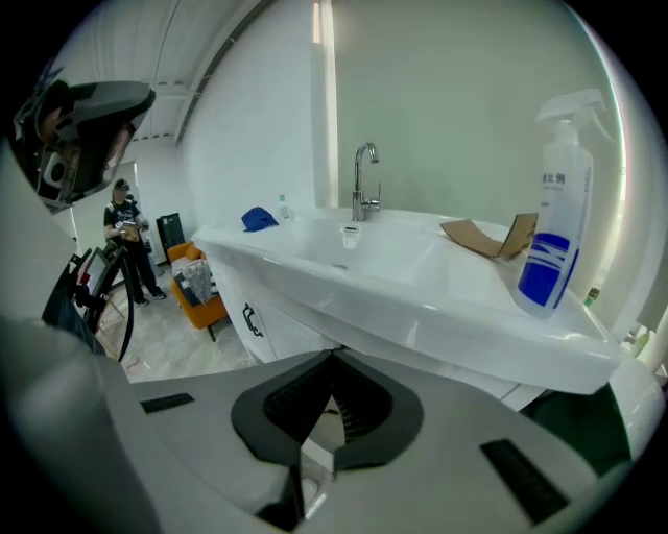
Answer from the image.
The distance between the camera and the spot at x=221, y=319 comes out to 115.6 cm.
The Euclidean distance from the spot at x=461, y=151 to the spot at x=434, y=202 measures 24.3 cm.
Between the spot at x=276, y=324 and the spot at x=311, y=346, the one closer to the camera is the spot at x=311, y=346.
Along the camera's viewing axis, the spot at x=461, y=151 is 42.0 cm out.
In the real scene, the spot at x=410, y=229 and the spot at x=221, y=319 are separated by 150.7 cm, point to point.
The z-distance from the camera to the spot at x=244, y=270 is 26.2 cm.
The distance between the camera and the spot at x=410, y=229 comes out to 44.9 cm.
